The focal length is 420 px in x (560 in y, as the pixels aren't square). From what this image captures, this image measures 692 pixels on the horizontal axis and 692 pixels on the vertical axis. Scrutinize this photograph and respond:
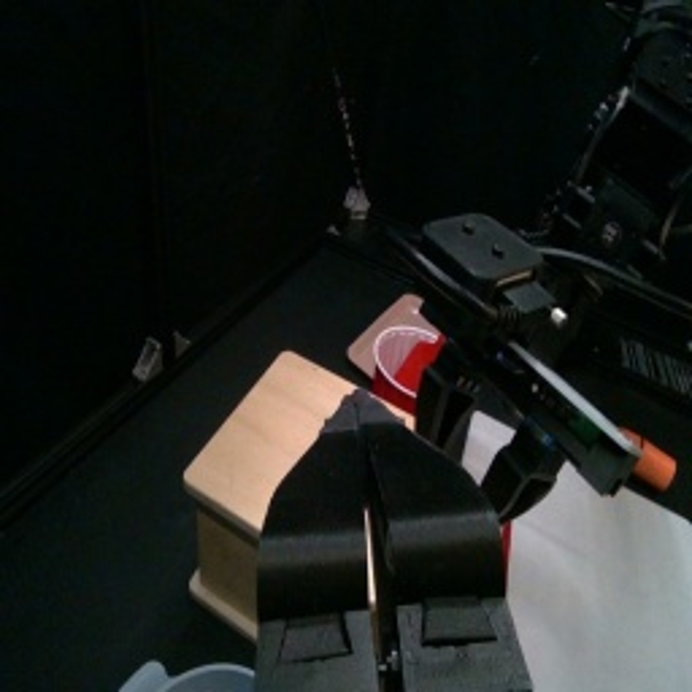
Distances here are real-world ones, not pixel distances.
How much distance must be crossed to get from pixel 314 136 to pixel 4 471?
1.725ft

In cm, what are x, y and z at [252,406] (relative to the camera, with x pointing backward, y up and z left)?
(-33.0, -3.1, 7.4)

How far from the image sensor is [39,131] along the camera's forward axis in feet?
0.998

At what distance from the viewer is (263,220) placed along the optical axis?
600 mm

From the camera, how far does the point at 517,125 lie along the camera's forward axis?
782 millimetres

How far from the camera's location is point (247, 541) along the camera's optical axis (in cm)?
27.1

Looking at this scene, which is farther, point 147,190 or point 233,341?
point 233,341

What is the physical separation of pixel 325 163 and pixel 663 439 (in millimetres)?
601

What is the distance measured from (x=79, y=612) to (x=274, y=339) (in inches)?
12.25

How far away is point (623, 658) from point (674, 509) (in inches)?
8.08

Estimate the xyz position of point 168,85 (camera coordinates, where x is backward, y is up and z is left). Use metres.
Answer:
(-0.394, 0.192, 0.169)

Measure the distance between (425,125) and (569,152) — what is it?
27.1cm

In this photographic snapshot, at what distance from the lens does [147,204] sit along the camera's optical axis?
40.4 cm

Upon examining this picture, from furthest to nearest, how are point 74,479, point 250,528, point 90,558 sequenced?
point 74,479, point 90,558, point 250,528

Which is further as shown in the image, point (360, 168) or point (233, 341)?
point (360, 168)

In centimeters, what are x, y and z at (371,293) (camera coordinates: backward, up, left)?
(-68.2, 7.4, -4.1)

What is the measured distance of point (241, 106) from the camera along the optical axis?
0.496m

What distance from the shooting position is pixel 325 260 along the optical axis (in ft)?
2.381

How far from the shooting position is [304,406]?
1.114ft

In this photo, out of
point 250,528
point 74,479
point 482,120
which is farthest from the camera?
point 482,120

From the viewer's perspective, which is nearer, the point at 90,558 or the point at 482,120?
the point at 90,558

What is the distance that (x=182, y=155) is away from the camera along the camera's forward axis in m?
0.430

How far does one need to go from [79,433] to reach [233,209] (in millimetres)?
265
